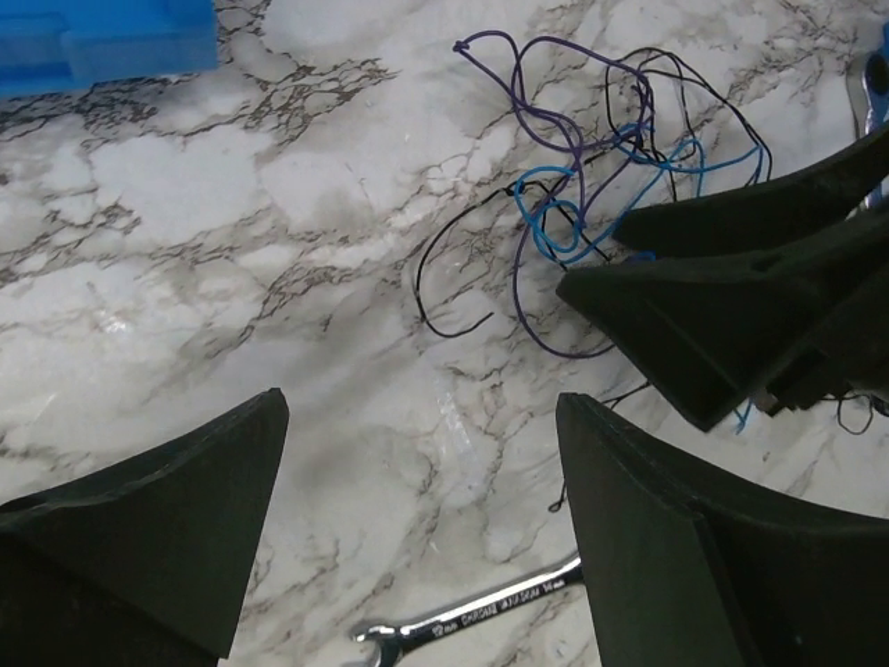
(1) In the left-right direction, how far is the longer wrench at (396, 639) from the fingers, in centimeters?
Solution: 1.7 cm to the left
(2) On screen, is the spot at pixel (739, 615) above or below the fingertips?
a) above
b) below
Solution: b
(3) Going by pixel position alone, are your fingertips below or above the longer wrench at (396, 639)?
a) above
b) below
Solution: a
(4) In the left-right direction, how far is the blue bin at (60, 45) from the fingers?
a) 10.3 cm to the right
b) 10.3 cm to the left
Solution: b
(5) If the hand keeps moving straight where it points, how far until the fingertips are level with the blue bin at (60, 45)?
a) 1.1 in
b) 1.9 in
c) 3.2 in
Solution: c
